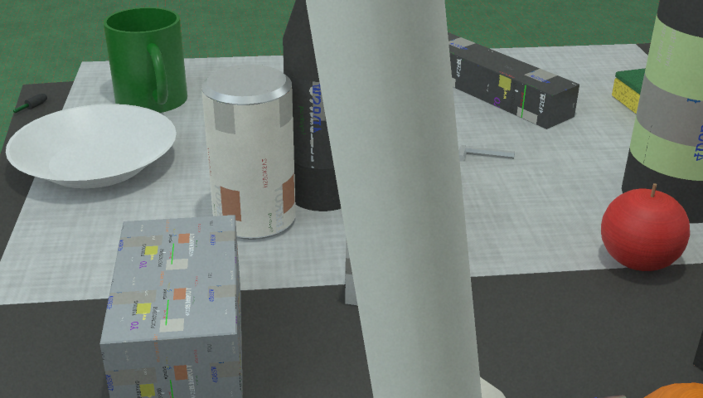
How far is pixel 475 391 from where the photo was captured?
303 millimetres

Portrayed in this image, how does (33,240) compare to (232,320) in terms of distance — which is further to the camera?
(33,240)

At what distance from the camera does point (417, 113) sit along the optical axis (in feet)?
0.801

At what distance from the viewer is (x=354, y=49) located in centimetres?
23.6

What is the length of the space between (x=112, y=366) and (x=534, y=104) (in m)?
0.508

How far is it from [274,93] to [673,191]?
0.327 m

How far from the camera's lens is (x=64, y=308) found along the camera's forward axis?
0.591 m

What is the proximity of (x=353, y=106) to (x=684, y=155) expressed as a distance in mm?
491

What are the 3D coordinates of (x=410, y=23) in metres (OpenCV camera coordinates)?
(0.016, -0.048, 0.233)

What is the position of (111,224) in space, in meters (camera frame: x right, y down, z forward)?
(-0.192, 0.020, 0.682)

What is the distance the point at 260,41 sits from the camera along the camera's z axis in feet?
8.740

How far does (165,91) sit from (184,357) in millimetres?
387

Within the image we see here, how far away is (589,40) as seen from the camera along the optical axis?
2.704 meters

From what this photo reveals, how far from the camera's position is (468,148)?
784 mm

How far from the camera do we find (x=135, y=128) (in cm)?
79.9

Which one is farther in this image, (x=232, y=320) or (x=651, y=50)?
(x=651, y=50)

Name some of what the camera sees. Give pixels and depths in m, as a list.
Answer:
- box (175, 311): 0.492 m
- hex key (484, 152): 0.781 m

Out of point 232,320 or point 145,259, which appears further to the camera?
point 145,259
